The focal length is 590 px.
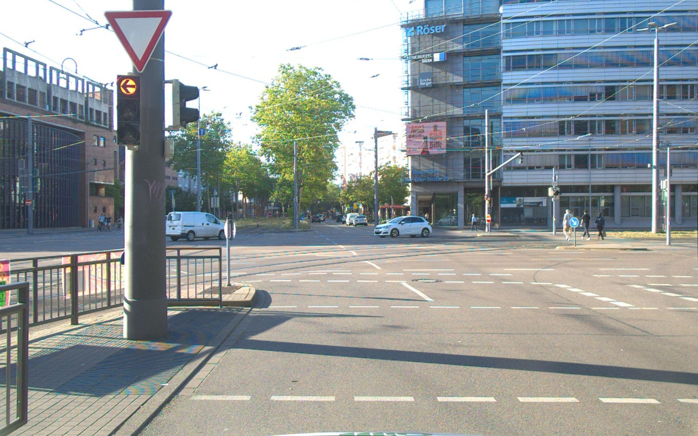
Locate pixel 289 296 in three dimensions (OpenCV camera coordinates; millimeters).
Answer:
(-1265, 1517, 11422)

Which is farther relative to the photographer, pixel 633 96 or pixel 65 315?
pixel 633 96

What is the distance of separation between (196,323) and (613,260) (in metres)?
16.2

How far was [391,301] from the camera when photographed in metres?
10.7

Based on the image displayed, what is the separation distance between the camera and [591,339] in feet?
24.7

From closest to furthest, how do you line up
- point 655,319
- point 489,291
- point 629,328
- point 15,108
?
1. point 629,328
2. point 655,319
3. point 489,291
4. point 15,108

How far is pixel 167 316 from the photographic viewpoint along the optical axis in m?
8.86

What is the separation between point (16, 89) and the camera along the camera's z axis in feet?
227

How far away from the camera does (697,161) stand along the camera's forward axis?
5874 centimetres

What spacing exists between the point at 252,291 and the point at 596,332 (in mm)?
6148

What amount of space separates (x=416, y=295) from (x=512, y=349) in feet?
15.2

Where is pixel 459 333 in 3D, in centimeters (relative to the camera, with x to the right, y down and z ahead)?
(139, 151, 781)

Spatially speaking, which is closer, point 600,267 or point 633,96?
point 600,267

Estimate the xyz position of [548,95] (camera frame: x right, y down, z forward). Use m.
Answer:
(19.73, -11.59, 59.87)

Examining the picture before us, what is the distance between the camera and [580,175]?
59.4 m

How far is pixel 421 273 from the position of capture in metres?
16.0

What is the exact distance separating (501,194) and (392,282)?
5120cm

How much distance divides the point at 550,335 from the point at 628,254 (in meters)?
16.5

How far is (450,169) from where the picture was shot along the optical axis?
208ft

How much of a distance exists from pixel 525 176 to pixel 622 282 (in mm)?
47605

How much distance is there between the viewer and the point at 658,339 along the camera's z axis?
24.8ft

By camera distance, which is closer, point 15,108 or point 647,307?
point 647,307

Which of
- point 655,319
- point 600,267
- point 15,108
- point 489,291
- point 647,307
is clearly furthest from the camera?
point 15,108
